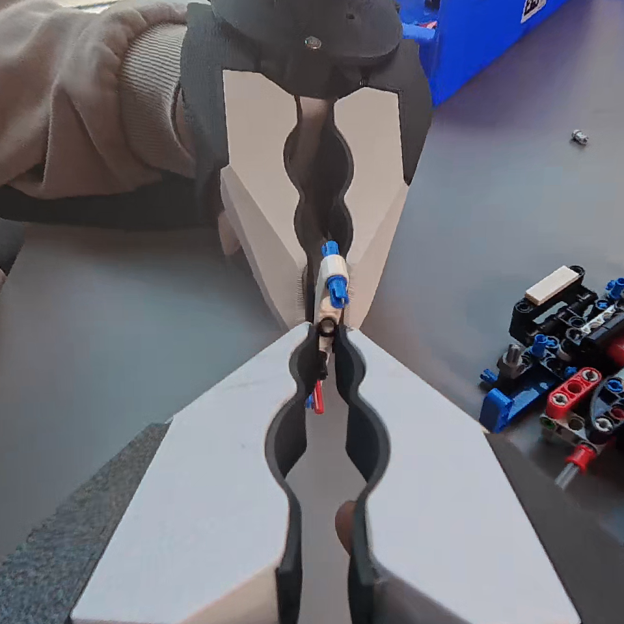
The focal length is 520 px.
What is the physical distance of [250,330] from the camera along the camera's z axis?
0.261m

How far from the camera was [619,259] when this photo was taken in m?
0.260

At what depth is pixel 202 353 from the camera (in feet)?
0.836

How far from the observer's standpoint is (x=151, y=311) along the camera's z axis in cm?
28.0

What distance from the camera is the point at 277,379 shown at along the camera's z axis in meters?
0.108

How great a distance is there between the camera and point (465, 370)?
22.6cm

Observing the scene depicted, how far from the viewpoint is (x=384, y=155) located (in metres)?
0.191
